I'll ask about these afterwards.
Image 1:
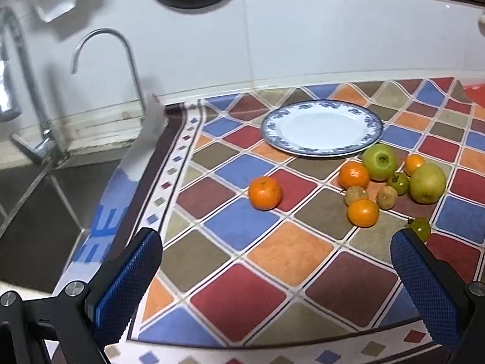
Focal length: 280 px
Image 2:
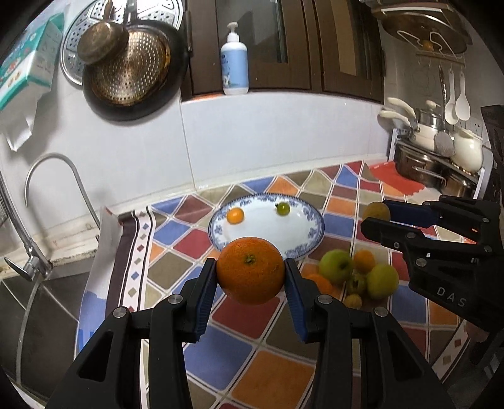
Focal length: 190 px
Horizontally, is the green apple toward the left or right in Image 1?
right
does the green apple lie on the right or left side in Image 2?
right
